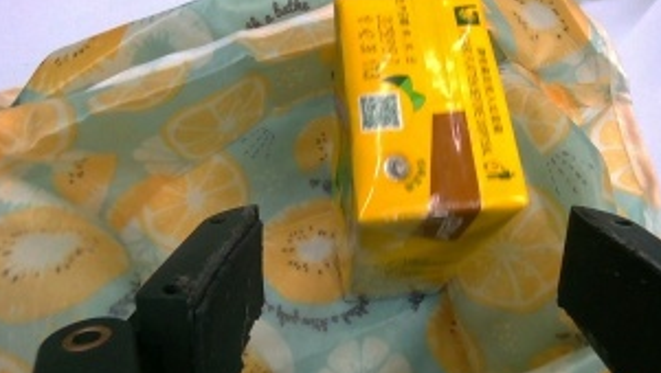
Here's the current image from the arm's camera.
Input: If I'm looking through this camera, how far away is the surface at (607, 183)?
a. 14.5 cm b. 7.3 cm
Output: a
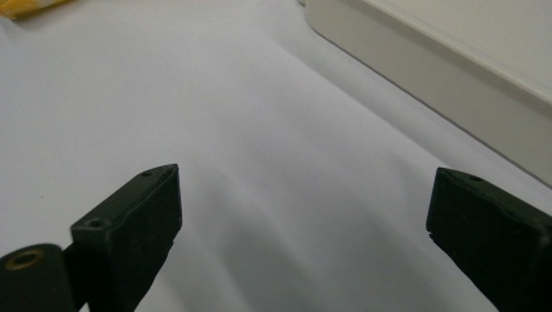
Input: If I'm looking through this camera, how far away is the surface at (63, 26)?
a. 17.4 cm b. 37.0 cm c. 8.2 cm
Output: a
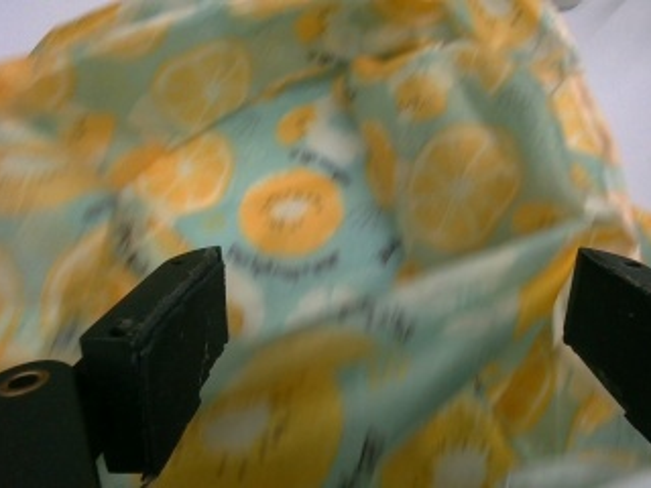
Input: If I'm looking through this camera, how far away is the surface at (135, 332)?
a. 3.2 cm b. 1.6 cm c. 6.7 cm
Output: c
